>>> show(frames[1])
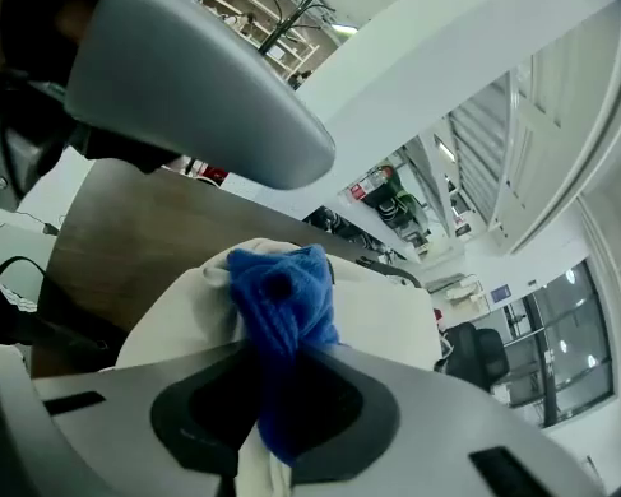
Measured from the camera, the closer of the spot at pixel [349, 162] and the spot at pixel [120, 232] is the spot at pixel [120, 232].
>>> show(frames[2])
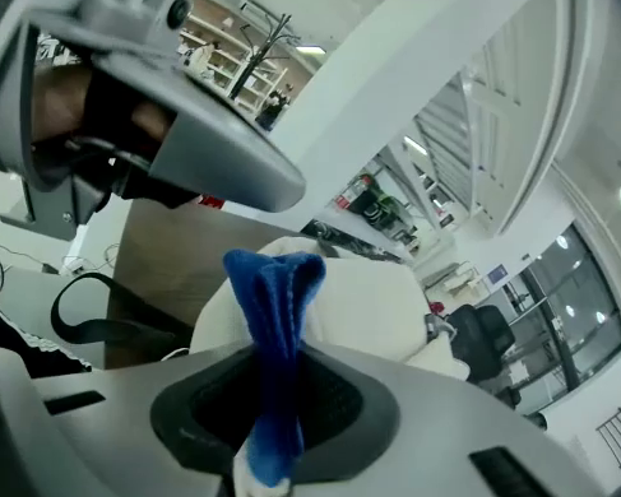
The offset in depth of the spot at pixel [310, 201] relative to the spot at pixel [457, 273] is -3552 mm.
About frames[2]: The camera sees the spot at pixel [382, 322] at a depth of 202 mm.
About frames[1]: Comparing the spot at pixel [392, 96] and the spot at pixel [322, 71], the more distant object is the spot at pixel [322, 71].
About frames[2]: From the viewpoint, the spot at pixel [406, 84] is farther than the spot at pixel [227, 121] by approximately 335 mm.
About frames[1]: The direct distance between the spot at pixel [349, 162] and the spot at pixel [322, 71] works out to 265 mm.
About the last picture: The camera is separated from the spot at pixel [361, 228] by 1249 mm.
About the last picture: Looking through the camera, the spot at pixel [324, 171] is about 547 mm away.
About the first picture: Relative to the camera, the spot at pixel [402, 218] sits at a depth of 1343 mm.
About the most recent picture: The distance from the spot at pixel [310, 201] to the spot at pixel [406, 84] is 447 mm.
